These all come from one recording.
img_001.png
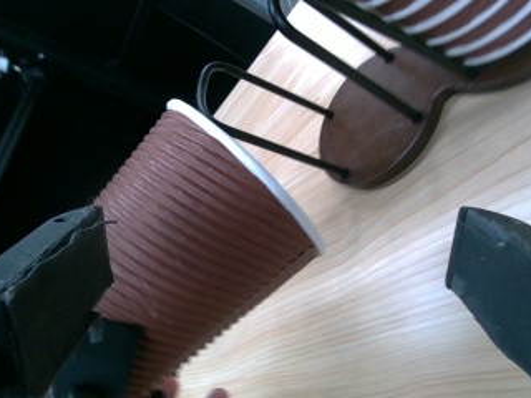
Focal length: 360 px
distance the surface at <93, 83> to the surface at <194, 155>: 141.1 centimeters.
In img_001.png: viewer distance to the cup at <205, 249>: 11.2 centimeters.
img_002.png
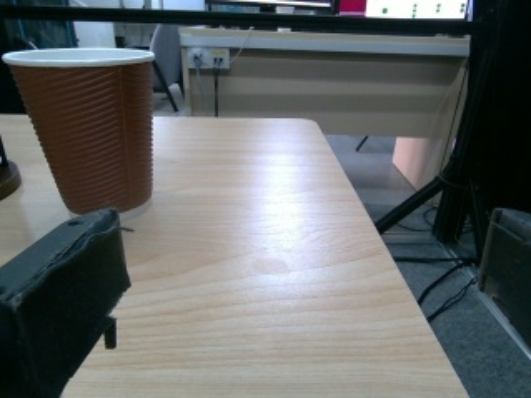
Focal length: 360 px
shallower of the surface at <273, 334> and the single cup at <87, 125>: The surface at <273, 334>.
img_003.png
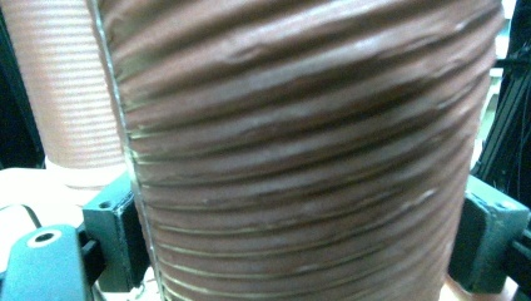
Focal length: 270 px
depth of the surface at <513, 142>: 107.5 centimeters.
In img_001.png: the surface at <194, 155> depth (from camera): 11.3 centimeters.
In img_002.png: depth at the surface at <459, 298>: 113.6 centimeters.
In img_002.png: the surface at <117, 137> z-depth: 23.1 centimeters.
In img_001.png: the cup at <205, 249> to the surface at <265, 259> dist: 2.1 centimeters.
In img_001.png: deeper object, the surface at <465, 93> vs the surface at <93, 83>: The surface at <93, 83>.
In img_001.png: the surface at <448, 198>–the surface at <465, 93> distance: 6.6 centimeters.
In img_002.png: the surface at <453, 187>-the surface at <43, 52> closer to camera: The surface at <43, 52>.
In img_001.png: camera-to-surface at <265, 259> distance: 12.0 centimeters.
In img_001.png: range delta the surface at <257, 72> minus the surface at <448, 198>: 30.3 centimeters.
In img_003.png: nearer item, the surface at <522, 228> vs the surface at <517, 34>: The surface at <522, 228>.
